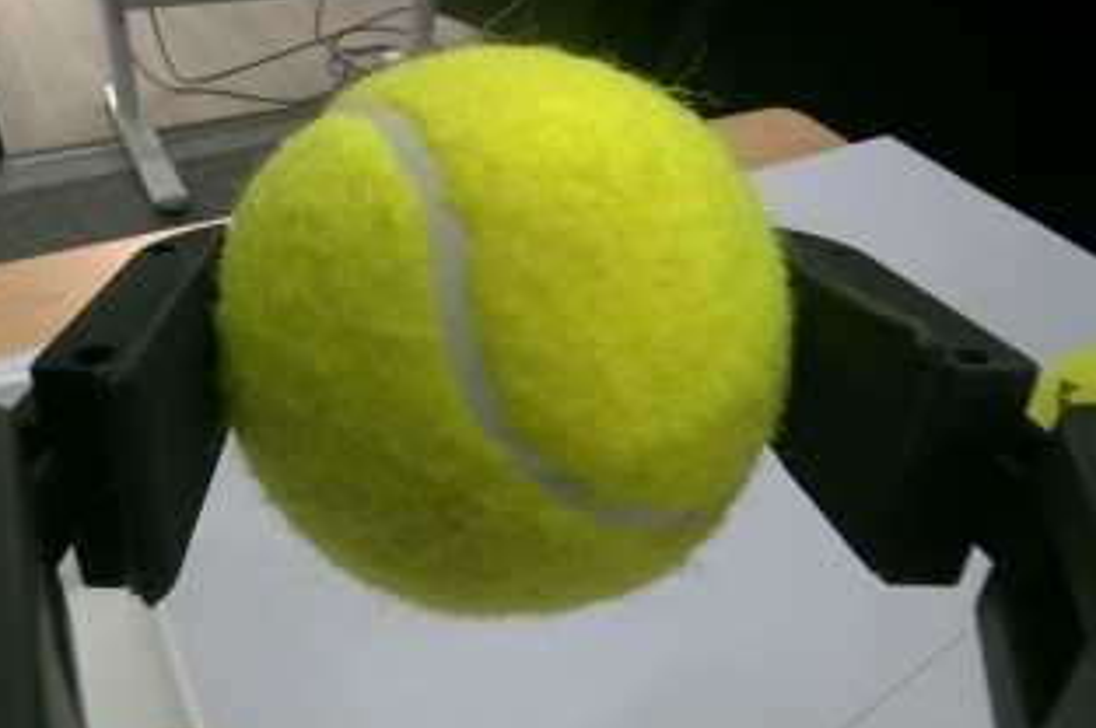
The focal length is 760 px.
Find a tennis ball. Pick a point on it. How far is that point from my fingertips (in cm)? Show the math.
Where the fingertips would meet: at (474, 310), depth ≈ 10.8 cm
Tennis ball: at (505, 316), depth ≈ 5.9 cm
Forward = object depth − fingertip depth = 5.9 − 10.8 = -4.9 cm
Right of the fingertips ≈ 0.0 cm
Down from the fingertips ≈ 0.3 cm
Total distance = √(forward² + right² + down²) = √((-4.9)² + 0.0² + 0.3²) = 4.9 cm
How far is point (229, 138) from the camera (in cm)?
186.5
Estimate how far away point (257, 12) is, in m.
2.46
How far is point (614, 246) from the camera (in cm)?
6.0
